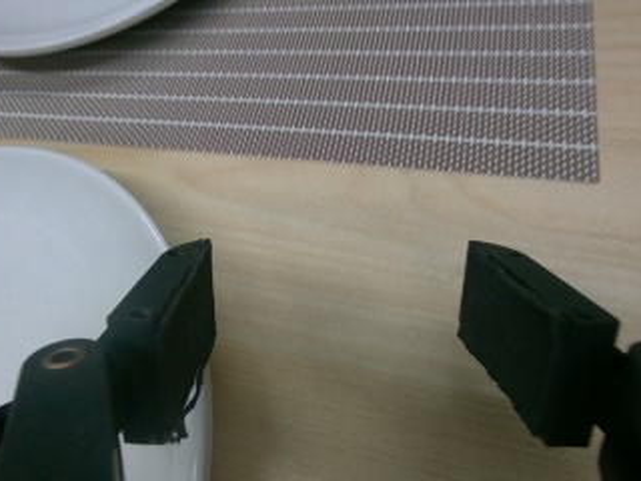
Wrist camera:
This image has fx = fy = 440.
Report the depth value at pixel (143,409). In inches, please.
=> 2.6 inches.
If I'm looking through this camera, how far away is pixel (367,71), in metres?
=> 0.163 metres.
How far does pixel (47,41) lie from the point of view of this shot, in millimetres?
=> 177 millimetres.
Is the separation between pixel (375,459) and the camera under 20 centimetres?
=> Yes.
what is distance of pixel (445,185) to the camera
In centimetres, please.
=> 13.7 centimetres.
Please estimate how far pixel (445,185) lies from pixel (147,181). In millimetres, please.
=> 106 millimetres.
